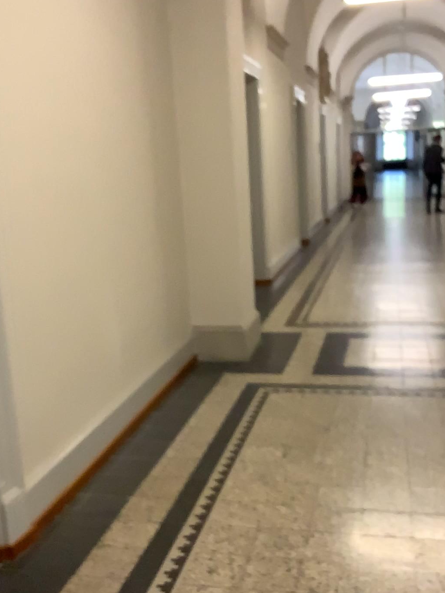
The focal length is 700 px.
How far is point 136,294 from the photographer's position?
413 cm

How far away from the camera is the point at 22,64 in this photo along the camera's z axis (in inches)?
114

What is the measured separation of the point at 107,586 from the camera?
2.43m

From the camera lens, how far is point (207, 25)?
187 inches

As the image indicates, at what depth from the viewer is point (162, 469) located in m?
3.35

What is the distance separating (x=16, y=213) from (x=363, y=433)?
80.7 inches

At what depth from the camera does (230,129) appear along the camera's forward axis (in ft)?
16.2

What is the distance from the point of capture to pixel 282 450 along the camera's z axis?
11.5 ft

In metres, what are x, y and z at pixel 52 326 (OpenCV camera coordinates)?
(-0.74, 0.13, 3.09)

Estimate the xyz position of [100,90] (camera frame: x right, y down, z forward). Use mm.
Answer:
(-633, -1075, 3682)

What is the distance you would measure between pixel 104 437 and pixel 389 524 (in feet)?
4.97

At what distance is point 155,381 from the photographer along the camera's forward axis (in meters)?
4.34

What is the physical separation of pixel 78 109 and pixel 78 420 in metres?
1.49

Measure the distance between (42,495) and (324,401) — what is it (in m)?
1.84

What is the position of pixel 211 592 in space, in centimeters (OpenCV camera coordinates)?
(-4, 101, 236)

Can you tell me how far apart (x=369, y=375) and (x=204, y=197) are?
66.7 inches

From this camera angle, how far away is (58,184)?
3.18 m
